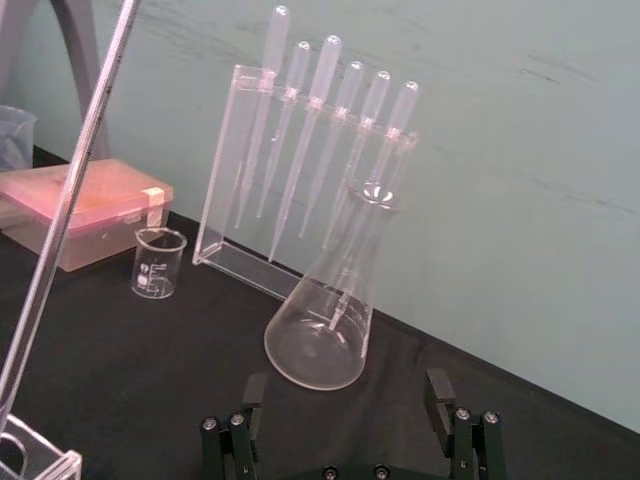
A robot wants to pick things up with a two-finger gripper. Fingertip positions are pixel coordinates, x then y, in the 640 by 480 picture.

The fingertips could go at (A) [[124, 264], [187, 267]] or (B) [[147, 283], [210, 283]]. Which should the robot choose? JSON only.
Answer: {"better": "A", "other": "finger_hits_object"}

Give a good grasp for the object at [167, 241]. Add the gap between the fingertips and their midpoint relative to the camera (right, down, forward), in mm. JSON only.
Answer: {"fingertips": [[118, 263], [193, 271]], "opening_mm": 60, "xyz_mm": [-142, 18, 334]}

